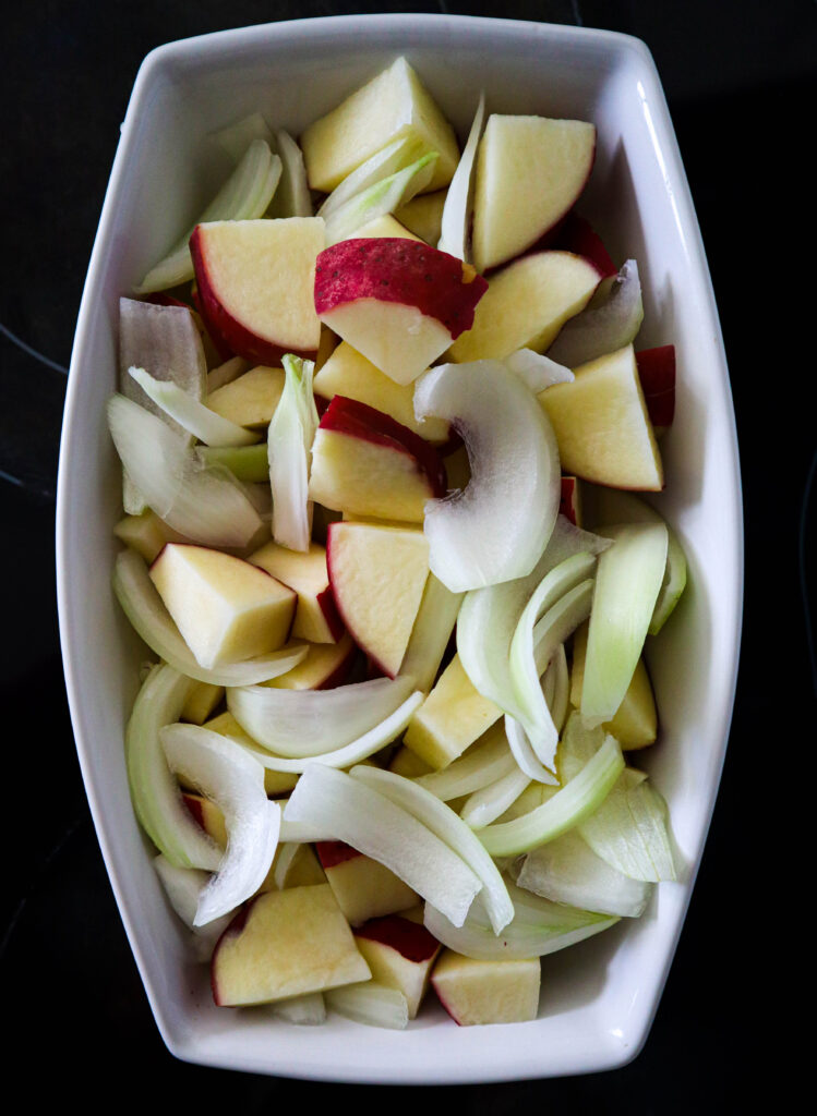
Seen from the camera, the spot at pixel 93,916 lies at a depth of 20.8 inches.
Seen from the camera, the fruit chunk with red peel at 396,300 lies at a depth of 15.9 inches.
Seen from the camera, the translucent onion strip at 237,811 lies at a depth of 17.2 inches.
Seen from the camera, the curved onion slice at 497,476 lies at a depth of 16.7 inches.
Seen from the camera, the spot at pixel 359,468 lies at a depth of 16.5 inches.
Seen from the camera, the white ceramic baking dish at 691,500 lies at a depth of 17.0 inches.
